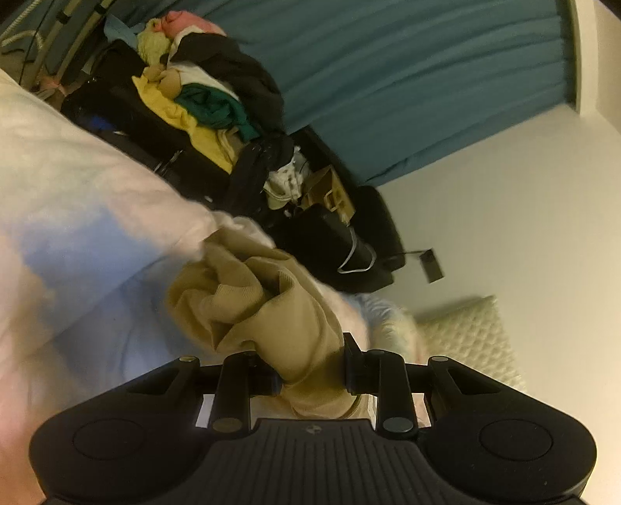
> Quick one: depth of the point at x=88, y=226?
9.3 inches
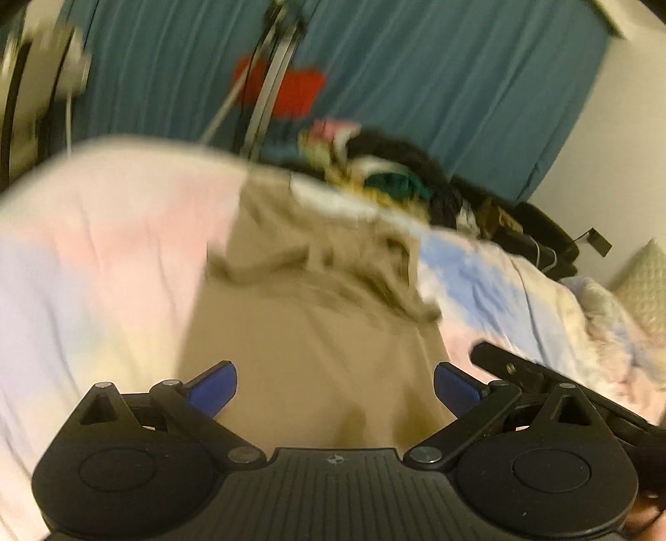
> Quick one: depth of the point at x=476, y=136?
58.2 inches
